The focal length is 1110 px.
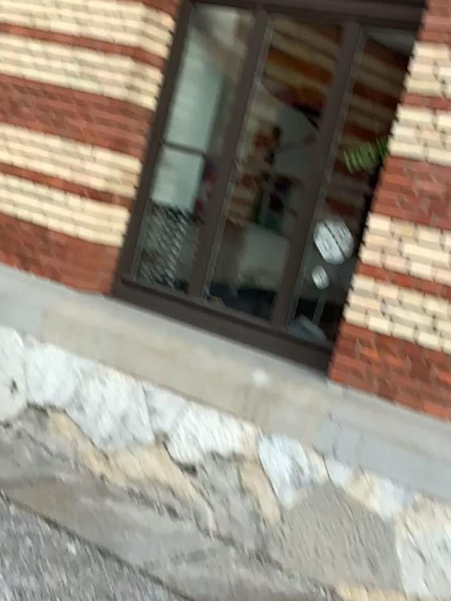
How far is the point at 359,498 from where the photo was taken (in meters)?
4.71

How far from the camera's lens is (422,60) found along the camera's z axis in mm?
4959

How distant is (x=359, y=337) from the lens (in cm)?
495

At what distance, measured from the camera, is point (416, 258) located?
4825 mm
